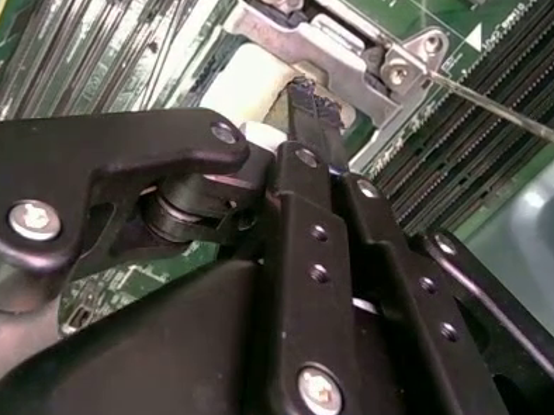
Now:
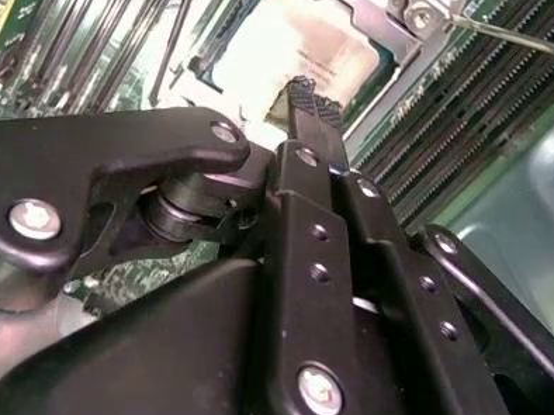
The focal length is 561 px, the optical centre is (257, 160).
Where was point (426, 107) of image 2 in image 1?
[406, 159]
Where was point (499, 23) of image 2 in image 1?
[478, 78]
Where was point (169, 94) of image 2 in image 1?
hidden
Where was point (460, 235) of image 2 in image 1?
hidden
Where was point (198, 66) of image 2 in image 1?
hidden
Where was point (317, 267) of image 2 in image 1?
on the gripper
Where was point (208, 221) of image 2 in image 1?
on the gripper
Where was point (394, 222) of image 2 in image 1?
on the gripper
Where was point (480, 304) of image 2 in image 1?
on the gripper
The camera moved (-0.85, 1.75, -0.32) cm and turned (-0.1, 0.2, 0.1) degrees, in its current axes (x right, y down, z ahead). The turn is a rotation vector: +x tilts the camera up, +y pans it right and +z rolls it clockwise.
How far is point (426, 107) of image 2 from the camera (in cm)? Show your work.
Same point in image 1: (406, 159)
Lens distortion: small
With the camera's turn undone = (406, 159) rotated by (0.1, -0.2, -0.1) degrees = (404, 158)
Disparity in y = 158 - 107 = 51 px
Pixels from centre = 158 - 160 = -2 px
Depth = (focal length * move down - pixels from centre * move ahead) / disparity = (561 * 1.75 - (-2) * (-0.32)) / 51 = (981.75 - 0.64) / 51 = 981.11 / 51 = 19.2 cm
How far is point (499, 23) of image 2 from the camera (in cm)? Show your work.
Same point in image 1: (478, 78)
Lens distortion: small
With the camera's turn undone = (478, 78) rotated by (0.1, -0.2, -0.1) degrees = (476, 77)
Disparity in y = 77 - 23 = 54 px
Pixels from centre = 77 - 160 = -83 px
Depth = (focal length * move down - pixels from centre * move ahead) / disparity = (561 * 1.75 - (-83) * (-0.32)) / 54 = (981.75 - 26.56) / 54 = 955.19 / 54 = 17.7 cm
